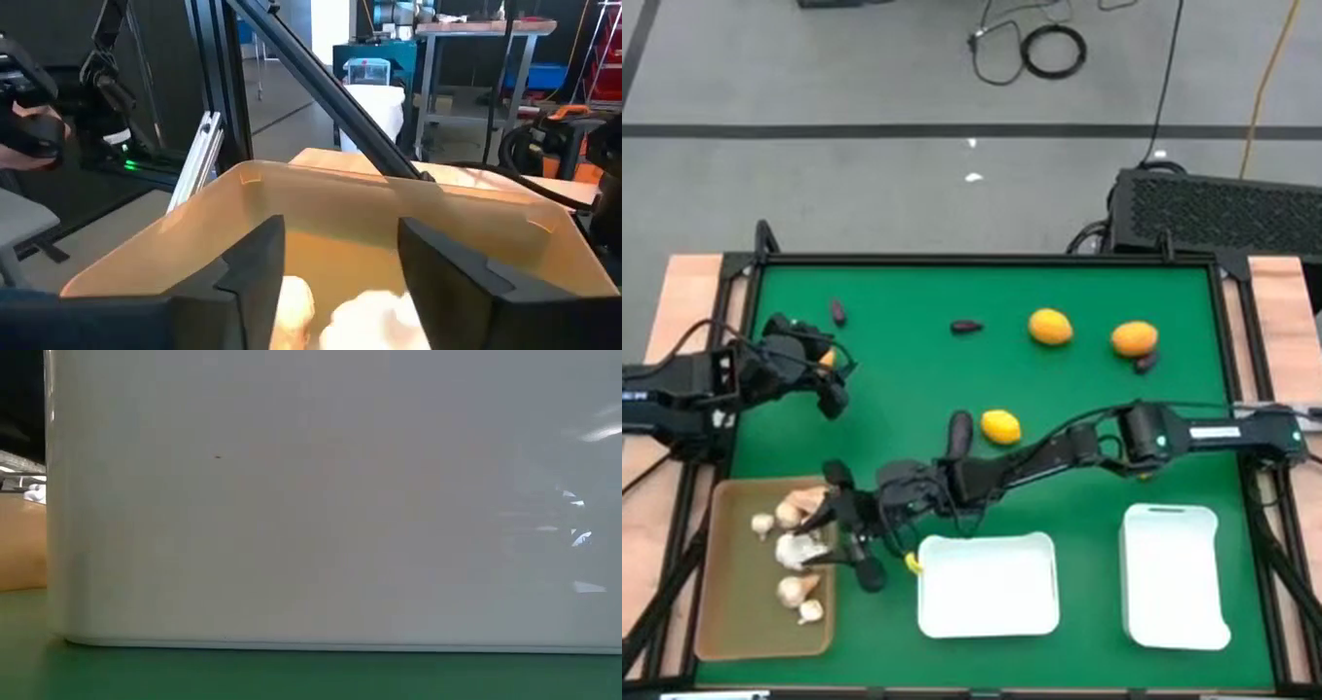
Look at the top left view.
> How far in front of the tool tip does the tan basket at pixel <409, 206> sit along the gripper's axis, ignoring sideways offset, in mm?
133
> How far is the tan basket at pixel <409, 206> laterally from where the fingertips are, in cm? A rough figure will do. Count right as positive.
7
